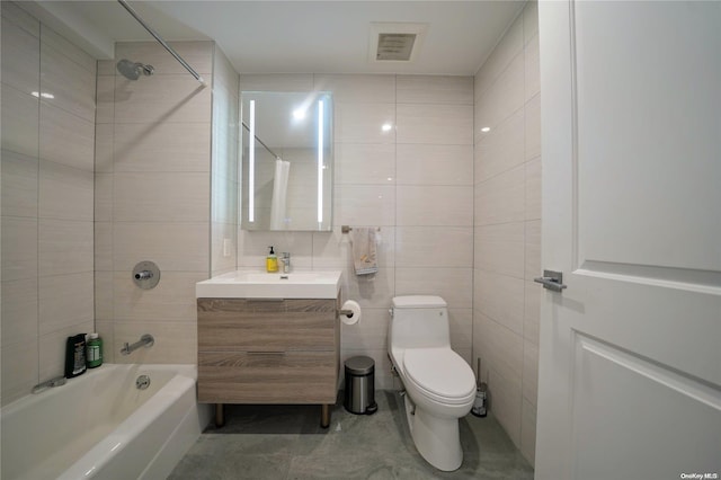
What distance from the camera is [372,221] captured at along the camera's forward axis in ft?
5.95

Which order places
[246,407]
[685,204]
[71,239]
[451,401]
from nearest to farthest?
[685,204], [451,401], [71,239], [246,407]

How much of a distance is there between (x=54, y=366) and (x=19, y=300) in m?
0.40

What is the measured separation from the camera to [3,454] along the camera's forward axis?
102 cm

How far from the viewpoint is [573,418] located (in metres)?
0.74

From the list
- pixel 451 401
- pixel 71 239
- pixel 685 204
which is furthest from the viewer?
pixel 71 239

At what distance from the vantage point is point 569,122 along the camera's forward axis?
74 centimetres

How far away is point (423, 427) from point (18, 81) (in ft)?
8.21

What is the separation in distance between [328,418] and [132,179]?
1.82 m

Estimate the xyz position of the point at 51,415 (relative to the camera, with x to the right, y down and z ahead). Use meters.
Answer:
(-1.46, 0.83, 1.19)

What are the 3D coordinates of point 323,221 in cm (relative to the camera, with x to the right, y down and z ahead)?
(-26, -13, 181)

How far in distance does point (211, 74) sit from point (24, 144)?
93cm

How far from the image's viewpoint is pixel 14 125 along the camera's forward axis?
1.12m

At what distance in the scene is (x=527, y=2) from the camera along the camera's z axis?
1.25 meters

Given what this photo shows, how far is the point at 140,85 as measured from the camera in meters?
1.50

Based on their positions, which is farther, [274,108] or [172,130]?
[274,108]

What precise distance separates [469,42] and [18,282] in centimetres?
264

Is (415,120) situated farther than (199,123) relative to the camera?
Yes

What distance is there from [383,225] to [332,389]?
1.07 m

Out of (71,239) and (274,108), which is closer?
(71,239)

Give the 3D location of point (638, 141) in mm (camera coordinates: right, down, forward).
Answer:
(631, -224, 573)

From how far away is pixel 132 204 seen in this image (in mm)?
1494

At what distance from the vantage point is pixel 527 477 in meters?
1.18
